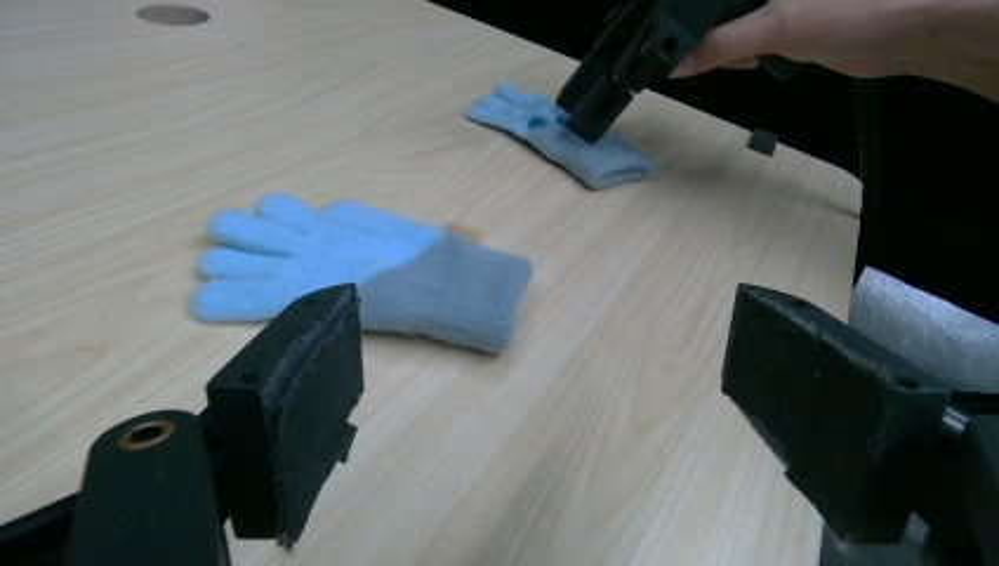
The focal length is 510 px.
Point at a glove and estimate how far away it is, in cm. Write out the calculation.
Pixel: (441, 286)
Endpoints: (206, 253), (525, 288)
Size in pixels = √((525 − 206)² + (288 − 253)²) = 321 px
Physical size ≈ 13.3 cm
Distance = focal length × physical size ÷ size in pixels = 510 × 13.3 ÷ 321 = 21.1 cm
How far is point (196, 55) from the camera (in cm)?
35.1
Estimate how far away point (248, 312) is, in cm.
19.3
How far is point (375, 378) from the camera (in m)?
0.19
